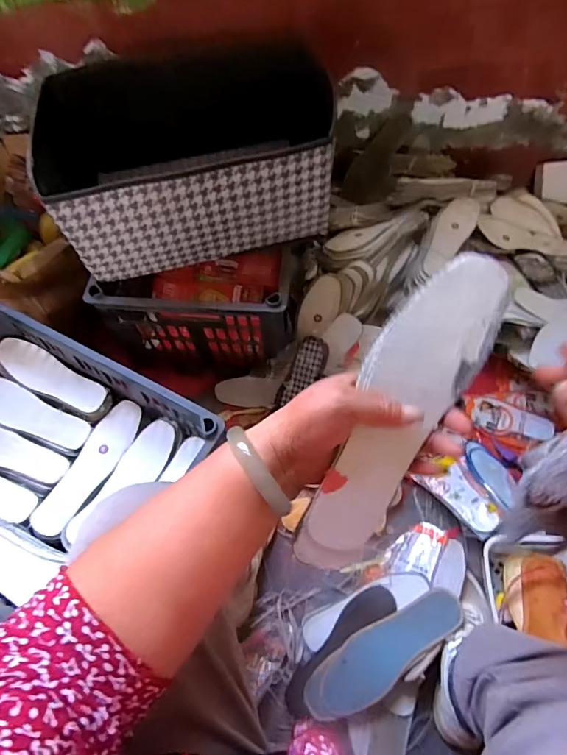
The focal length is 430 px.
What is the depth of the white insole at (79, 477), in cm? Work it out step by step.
Edges: (135, 404), (39, 536)
Physical size: about 26.6 cm
Size in pixels = sqrt((135 - 39)^2 + (536 - 404)^2) = 163 px
Distance from the camera = focal length * physical size / size in pixels = 430 * 26.6 / 163 = 70.2 cm
